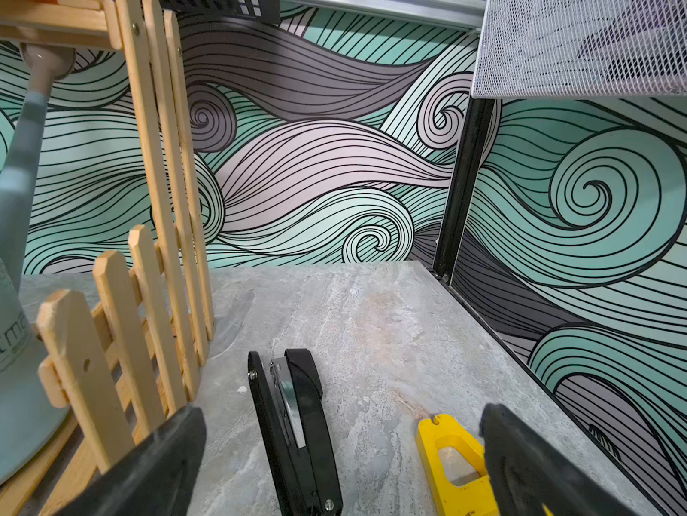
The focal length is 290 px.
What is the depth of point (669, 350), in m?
0.273
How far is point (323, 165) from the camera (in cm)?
49.3
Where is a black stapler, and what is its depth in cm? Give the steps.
Position in the image: (287, 405)
Edges: (263, 439), (327, 427)
Apparent size = sqrt((327 - 263)^2 + (439 - 427)^2) = 65 px
True size: about 5.3 cm
Depth = focal length * true size / apparent size = 290 * 5.3 / 65 = 23.6 cm
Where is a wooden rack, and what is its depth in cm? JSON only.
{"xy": [98, 339], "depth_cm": 13.1}
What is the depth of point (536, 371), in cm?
41.3
